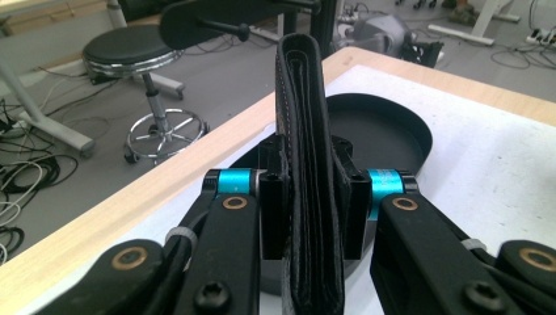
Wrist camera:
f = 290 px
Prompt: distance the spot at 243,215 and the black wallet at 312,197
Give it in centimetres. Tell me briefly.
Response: ~3 centimeters

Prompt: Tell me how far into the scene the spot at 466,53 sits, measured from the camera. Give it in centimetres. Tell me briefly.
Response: 208 centimeters.

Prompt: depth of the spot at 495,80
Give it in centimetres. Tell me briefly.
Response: Maybe 179 centimeters.

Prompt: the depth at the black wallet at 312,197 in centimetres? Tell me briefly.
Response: Roughly 9 centimeters from the viewpoint.

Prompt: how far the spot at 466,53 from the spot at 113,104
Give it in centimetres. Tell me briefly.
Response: The distance is about 241 centimeters.

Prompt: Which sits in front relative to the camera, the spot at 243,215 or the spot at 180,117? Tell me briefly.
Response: The spot at 243,215 is closest.

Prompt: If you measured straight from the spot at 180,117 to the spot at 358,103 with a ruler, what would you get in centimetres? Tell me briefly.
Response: They're about 115 centimeters apart.

